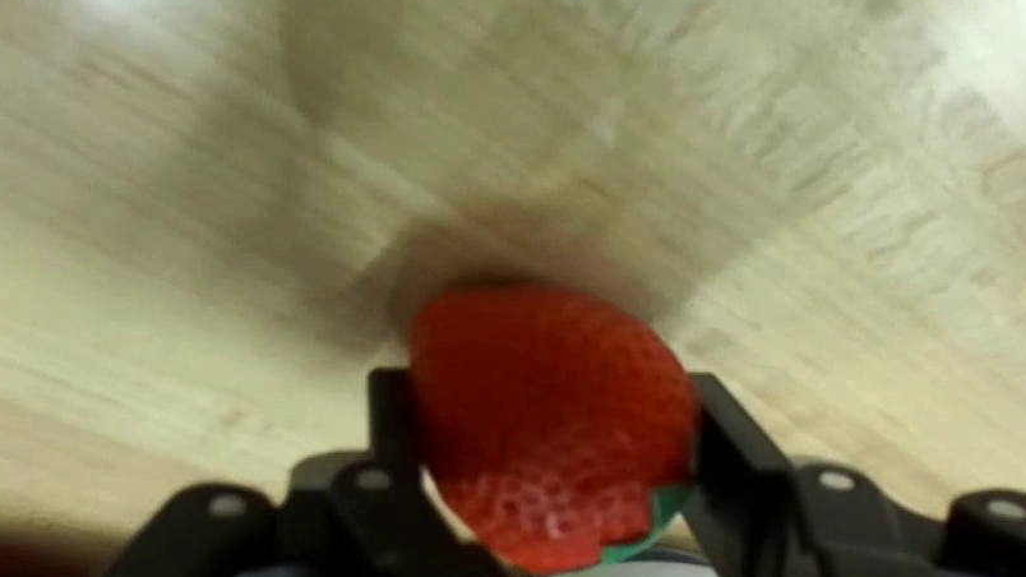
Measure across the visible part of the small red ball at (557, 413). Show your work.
Physical size ~ 4.6 cm
Edge pixels: (535, 283), (583, 566)
Size in the image = sqrt((583 - 535)**2 + (566 - 283)**2) = 287 px
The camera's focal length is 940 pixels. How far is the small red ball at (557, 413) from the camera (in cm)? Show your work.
Distance from the camera = focal length * physical size / size in the image = 940 * 4.6 / 287 = 15.1 cm
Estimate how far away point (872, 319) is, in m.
0.164
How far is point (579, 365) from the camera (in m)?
0.142
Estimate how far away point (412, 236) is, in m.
0.148
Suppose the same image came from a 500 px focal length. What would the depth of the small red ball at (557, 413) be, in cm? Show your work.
Distance from the camera = focal length * physical size / size in the image = 500 * 4.6 / 287 = 8.0 cm
